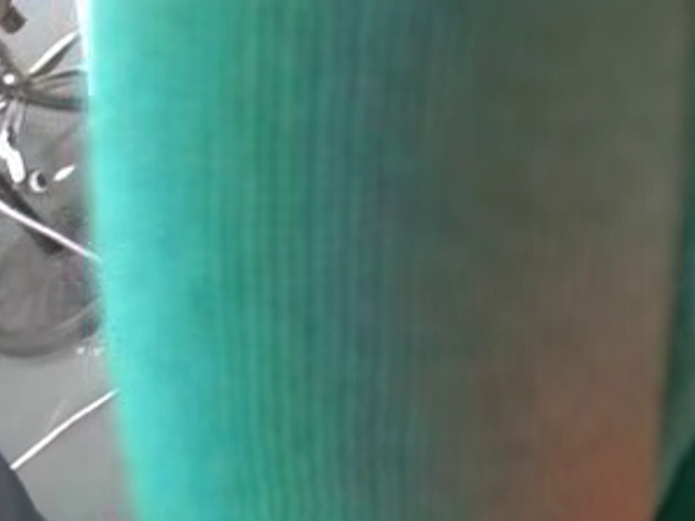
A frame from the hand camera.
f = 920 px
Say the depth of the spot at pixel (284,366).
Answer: 5.1 cm
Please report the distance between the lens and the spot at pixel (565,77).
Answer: 4.9 cm
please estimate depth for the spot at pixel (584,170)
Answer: 5.1 cm
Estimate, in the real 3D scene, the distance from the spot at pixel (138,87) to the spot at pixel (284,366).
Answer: 1.8 cm
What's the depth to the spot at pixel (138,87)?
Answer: 5.4 cm
